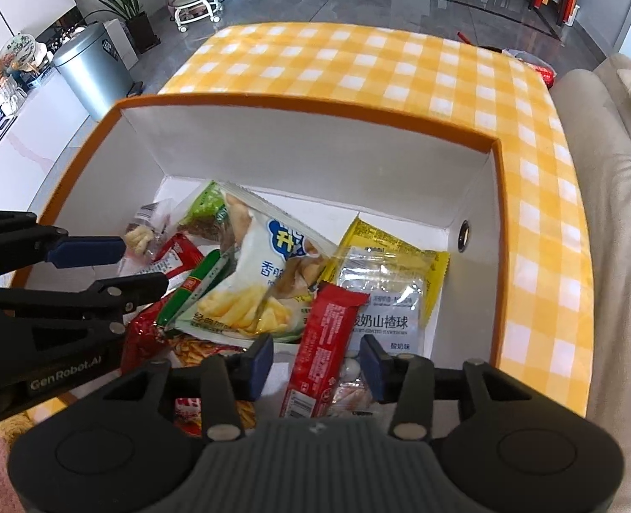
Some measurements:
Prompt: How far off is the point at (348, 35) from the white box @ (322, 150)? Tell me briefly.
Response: roughly 12.9 inches

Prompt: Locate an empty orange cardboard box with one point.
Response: I can't find the empty orange cardboard box in this picture.

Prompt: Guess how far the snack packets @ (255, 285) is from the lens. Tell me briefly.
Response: 6.7 inches or so.

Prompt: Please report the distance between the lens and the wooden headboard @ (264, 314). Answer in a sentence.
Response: I can't spot any wooden headboard.

